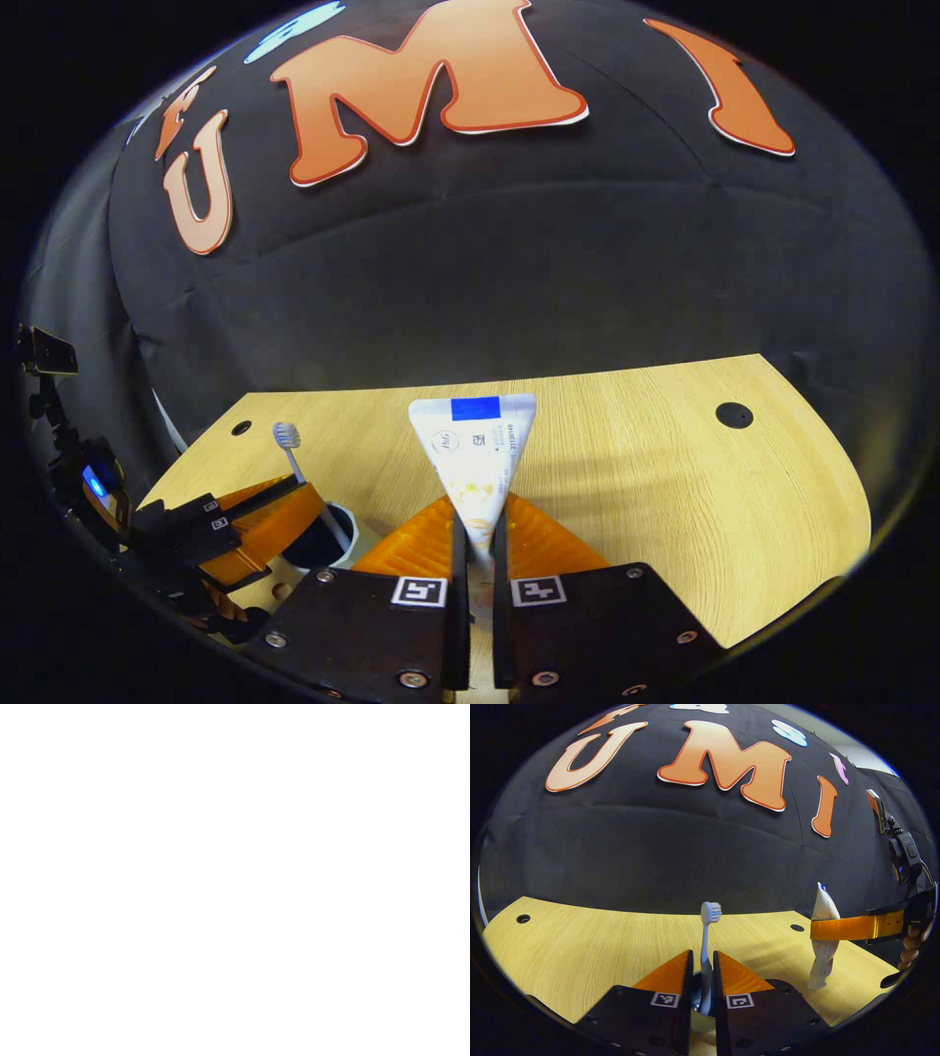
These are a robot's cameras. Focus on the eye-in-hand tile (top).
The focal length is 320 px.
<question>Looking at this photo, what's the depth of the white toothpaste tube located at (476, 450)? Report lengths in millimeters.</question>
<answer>~113 mm</answer>
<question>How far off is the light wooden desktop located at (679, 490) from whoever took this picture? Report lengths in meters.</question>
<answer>~0.225 m</answer>
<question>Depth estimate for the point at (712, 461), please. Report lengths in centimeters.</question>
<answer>~23.8 cm</answer>
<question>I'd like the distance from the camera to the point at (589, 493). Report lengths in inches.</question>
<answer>~10.2 in</answer>
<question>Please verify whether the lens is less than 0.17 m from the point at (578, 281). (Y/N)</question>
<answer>N</answer>
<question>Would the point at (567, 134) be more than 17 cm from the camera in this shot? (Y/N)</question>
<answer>Y</answer>
